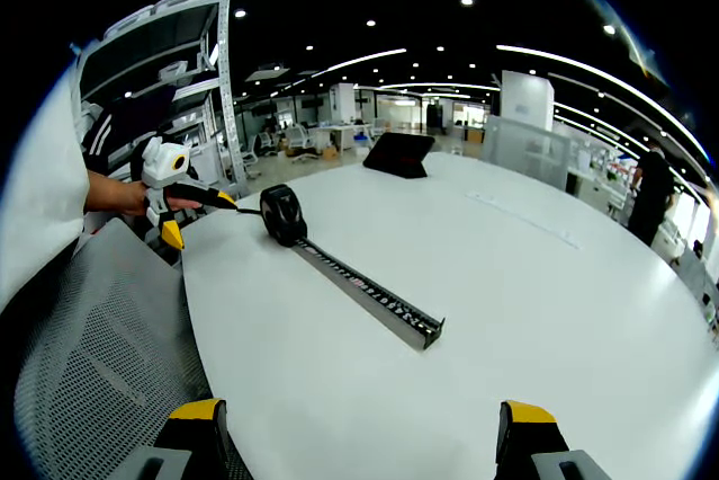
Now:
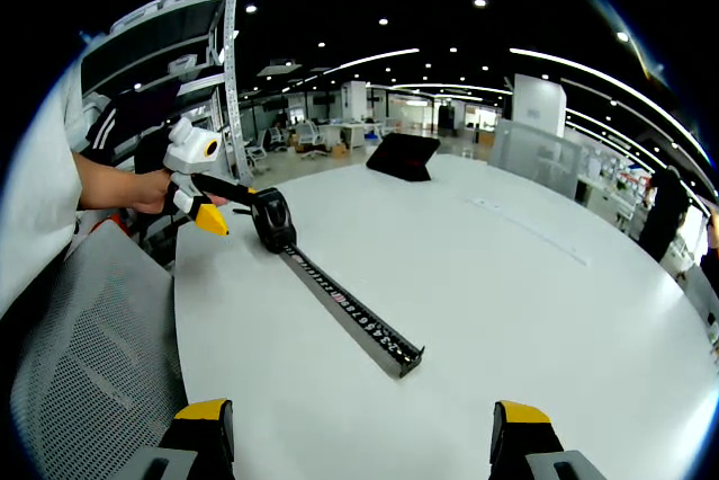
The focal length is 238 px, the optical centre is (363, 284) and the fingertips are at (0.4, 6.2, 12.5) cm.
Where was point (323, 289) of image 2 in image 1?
[341, 275]
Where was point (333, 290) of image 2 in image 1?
[351, 276]
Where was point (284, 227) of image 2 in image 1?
[295, 221]
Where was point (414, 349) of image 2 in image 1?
[435, 322]
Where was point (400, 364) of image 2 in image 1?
[423, 336]
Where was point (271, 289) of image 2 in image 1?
[285, 280]
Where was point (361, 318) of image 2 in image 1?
[382, 298]
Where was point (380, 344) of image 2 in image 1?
[403, 319]
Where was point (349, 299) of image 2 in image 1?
[367, 282]
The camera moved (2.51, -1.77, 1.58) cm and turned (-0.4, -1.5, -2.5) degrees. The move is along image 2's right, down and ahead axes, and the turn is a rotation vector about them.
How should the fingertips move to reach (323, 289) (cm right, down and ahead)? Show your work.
In image 1: (341, 275)
Lens distortion: small
Without the rotation = (341, 275) rotated by (0.4, 1.5, 2.5) degrees = (348, 273)
Disparity in x = 348 - 323 = 25 px
Pixels from centre = 348 - 363 = -15 px
Depth = (focal length · move right - pixels from centre · move ahead) / disparity = (238 · 2.51 - (-15) · 1.58) / 25 = (597.38 - (-23.7)) / 25 = 621.08 / 25 = 24.8 cm
Right of the camera = (x - centre x) · depth / focal length = (323 - 363) · 24.8 / 238 = -4.2 cm
Down from the camera = (y - centre y) · depth / focal length = (289 - 284) · 24.8 / 238 = 0.5 cm
Offset = (right, down, depth) - fingertips = (-4.2, 0.5, 24.8) - (0.4, 6.2, 12.5) = (-4.6, -5.7, 12.3) cm
If I closed now, would that point be between the fingertips? no
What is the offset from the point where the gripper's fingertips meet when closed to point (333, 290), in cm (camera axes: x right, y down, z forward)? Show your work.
In image 1: (351, 276)
Lens distortion: small
Without the rotation = (351, 276) rotated by (0.4, 1.5, 2.5) degrees = (358, 274)
Disparity in x = 358 - 333 = 25 px
Pixels from centre = 358 - 363 = -5 px
Depth = (focal length · move right - pixels from centre · move ahead) / disparity = (238 · 2.51 - (-5) · 1.58) / 25 = (597.38 - (-7.9)) / 25 = 605.28 / 25 = 24.2 cm
Right of the camera = (x - centre x) · depth / focal length = (333 - 363) · 24.2 / 238 = -3.1 cm
Down from the camera = (y - centre y) · depth / focal length = (290 - 284) · 24.2 / 238 = 0.6 cm
Offset = (right, down, depth) - fingertips = (-3.1, 0.6, 24.2) - (0.4, 6.2, 12.5) = (-3.5, -5.6, 11.7) cm
If I closed now, would that point be between the fingertips? no
